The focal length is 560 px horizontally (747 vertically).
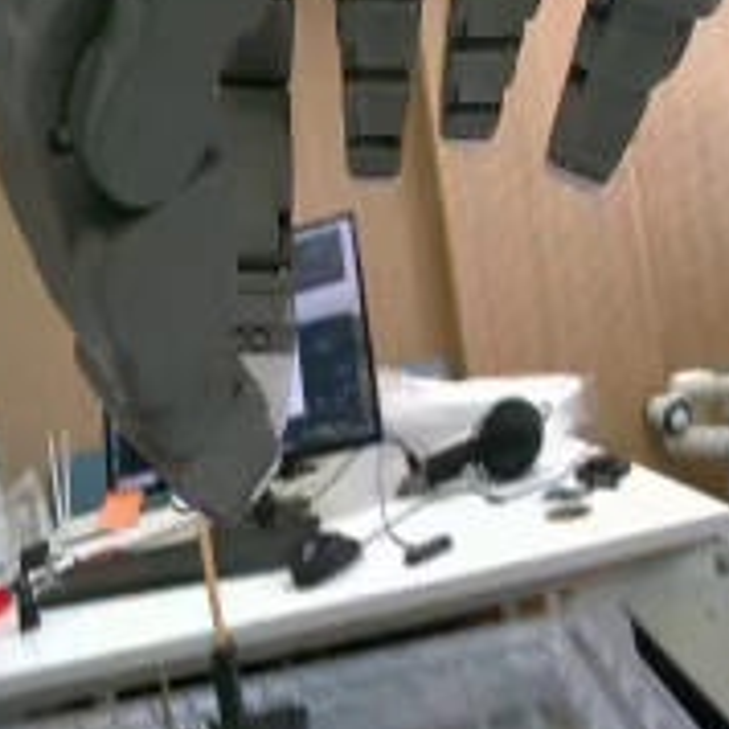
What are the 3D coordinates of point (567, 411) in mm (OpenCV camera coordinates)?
(377, 65, 1064)

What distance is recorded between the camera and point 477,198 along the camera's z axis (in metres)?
2.56

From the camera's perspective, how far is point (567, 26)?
100.66 inches

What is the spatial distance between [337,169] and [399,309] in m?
0.61

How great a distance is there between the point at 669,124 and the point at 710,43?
0.35m

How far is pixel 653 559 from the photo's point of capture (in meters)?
0.65

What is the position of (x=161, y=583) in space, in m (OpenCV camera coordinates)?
(-0.299, 0.243, 0.823)

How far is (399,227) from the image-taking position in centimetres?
277.9

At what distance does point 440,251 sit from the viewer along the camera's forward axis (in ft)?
9.09

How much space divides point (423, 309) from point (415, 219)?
33.9 cm

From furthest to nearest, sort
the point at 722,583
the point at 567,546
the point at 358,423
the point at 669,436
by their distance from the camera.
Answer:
the point at 669,436, the point at 358,423, the point at 567,546, the point at 722,583

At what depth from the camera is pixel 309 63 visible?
2.80 meters

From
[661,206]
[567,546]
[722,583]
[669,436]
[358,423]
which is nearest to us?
[722,583]

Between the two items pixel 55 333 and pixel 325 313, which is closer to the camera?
pixel 325 313

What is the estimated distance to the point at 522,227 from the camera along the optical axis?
2548mm

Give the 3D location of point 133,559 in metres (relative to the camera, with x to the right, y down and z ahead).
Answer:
(-0.390, 0.247, 0.939)

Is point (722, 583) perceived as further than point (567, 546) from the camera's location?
No

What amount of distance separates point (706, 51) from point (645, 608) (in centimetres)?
297.6

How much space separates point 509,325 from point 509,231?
32.2 cm

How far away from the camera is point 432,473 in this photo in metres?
0.99

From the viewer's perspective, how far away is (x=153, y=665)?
2.133ft

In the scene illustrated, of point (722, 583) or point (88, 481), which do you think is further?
point (88, 481)

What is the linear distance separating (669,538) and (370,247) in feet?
7.37
